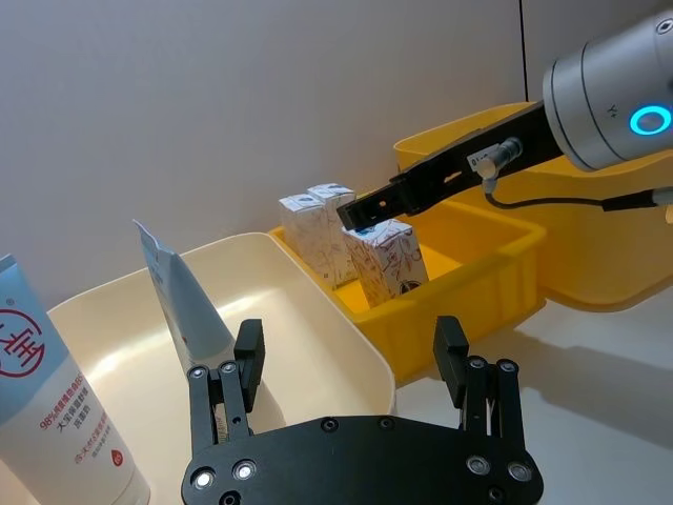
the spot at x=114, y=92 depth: 39.2 cm
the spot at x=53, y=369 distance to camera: 23.2 cm
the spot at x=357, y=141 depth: 49.9 cm
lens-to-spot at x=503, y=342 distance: 32.6 cm
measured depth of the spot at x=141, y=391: 38.4 cm
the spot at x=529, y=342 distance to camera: 32.0 cm
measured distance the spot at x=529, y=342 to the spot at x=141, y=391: 34.3 cm
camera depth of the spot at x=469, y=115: 54.8 cm
